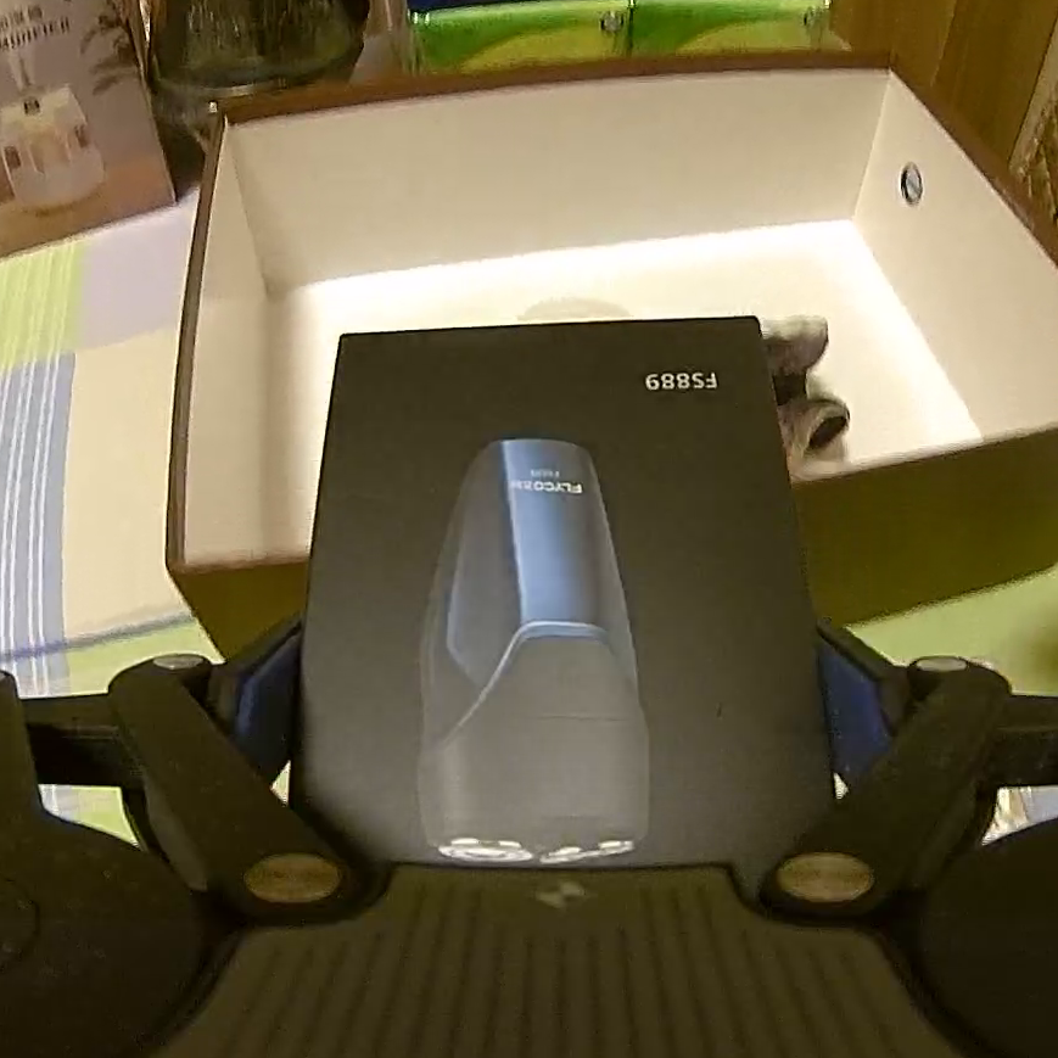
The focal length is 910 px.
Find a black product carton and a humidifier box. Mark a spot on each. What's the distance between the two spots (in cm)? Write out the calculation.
Black product carton: at (561, 637), depth ≈ 11.8 cm
Humidifier box: at (14, 55), depth ≈ 39.8 cm
Offset across the image ≈ 36.4 cm
Depth offset = 39.8 − 11.8 = 28.0 cm
Total distance = √(offset across the image² + depth offset²) = √(36.4² + 28.0²) = 45.9 cm
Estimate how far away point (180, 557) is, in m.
0.231
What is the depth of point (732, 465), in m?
0.142
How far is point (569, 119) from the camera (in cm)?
42.3
